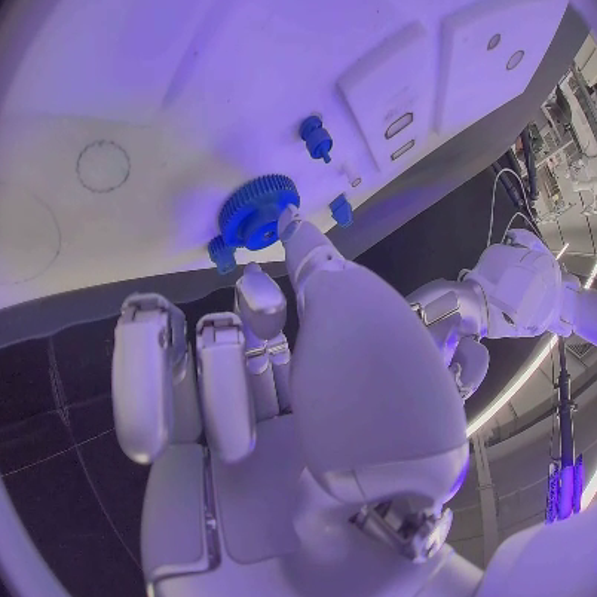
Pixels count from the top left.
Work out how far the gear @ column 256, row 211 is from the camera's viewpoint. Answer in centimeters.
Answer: 12.3 cm
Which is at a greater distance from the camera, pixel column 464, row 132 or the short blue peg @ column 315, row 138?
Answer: Pixel column 464, row 132
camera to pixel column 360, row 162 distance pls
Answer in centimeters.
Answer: 15.1 cm
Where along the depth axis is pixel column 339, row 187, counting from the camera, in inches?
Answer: 7.0 in
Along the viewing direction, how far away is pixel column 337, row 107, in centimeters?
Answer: 9.0 cm
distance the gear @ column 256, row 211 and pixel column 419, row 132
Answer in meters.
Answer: 0.143 m
